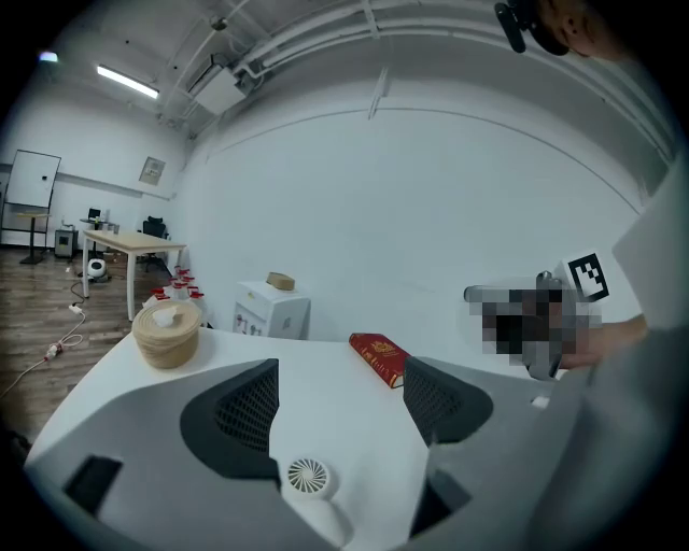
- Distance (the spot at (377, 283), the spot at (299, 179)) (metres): 0.890
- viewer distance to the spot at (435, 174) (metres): 0.697
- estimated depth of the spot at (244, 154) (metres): 1.362
